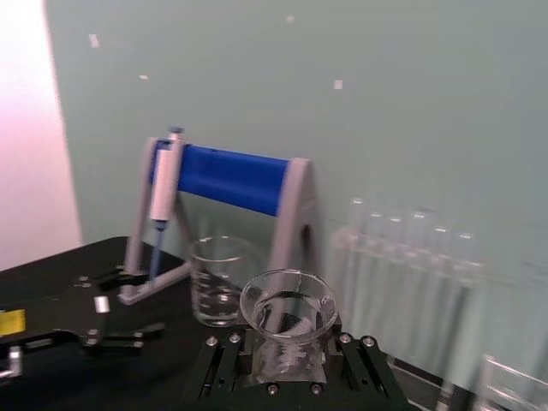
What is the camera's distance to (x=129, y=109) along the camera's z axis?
0.702 meters

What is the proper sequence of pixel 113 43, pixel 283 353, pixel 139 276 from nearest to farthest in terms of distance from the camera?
pixel 283 353, pixel 139 276, pixel 113 43

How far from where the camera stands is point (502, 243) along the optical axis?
358mm

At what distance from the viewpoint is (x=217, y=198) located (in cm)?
45.7

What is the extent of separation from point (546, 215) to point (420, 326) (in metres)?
0.195

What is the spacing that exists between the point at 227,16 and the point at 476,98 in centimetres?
36.3

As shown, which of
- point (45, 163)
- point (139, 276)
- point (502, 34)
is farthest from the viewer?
point (45, 163)

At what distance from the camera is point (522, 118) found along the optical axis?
0.323m

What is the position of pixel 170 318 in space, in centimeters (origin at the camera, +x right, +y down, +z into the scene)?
(-15.9, 17.7, 52.8)

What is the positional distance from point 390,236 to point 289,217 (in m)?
0.115

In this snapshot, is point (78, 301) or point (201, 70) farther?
point (201, 70)

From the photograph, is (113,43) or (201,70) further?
(113,43)

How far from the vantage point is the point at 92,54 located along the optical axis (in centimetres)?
73.9

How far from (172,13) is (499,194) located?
0.556 meters

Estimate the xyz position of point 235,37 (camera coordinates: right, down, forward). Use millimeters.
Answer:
(-54, -252, 502)

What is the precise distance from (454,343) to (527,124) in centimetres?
26.8

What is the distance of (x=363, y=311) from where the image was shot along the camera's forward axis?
1.574 feet

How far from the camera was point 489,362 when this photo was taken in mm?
392

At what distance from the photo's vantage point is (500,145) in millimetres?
339

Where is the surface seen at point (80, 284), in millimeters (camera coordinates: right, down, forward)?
(-204, 84, 356)

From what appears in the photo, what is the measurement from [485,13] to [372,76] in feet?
0.391

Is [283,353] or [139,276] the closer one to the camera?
[283,353]

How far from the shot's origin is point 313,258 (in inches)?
18.13
